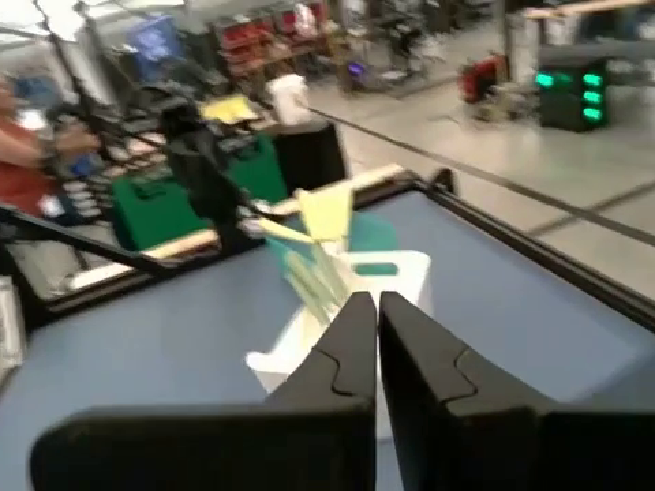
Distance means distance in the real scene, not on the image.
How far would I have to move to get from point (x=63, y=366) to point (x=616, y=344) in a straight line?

Straight line: 27.0 inches.

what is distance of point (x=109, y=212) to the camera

Somewhere near 74.0 inches.

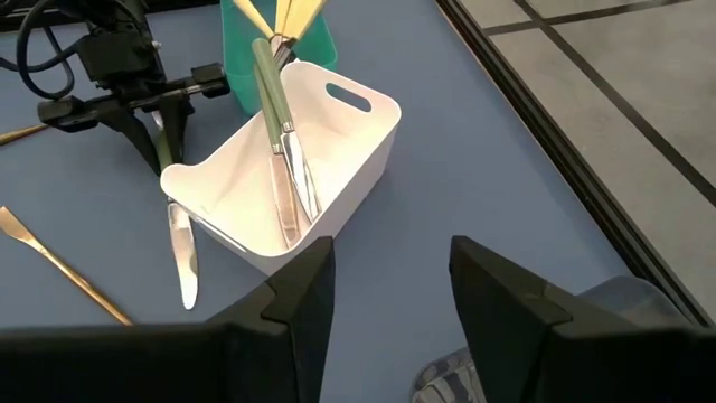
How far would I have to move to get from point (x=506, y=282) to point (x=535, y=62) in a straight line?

Straight line: 82.6 inches.

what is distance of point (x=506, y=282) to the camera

Somewhere near 3.0 inches.

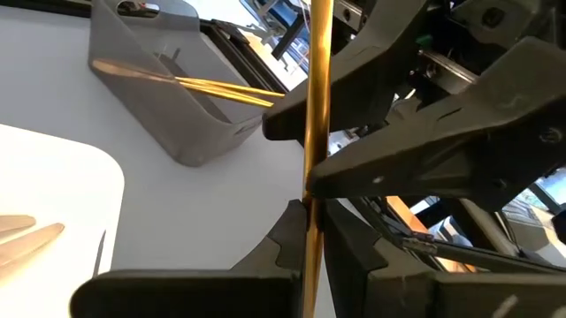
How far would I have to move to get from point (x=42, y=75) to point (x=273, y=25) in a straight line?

Straight line: 99.7 inches.

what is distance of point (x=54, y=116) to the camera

Somewhere near 10.0 inches.

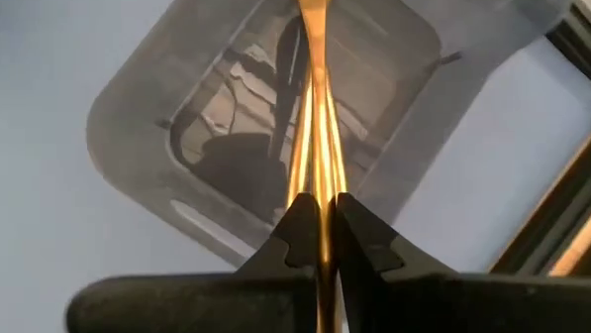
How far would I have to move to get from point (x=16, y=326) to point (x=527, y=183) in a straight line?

Straight line: 13.8 inches.

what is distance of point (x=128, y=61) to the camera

Somewhere near 7.6 inches.

